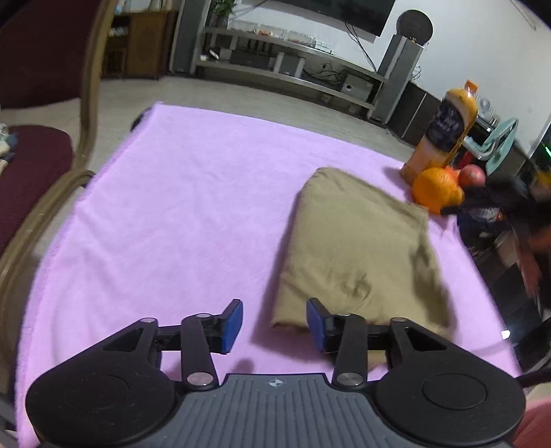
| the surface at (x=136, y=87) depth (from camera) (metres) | 1.41 |
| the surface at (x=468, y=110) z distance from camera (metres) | 0.36 |
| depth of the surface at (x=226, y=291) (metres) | 0.23 |
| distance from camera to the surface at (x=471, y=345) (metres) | 0.26 |
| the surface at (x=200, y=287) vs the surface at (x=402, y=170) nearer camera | surface at (x=200, y=287) |
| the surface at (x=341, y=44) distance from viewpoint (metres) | 1.72 |
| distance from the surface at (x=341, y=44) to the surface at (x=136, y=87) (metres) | 1.74 |
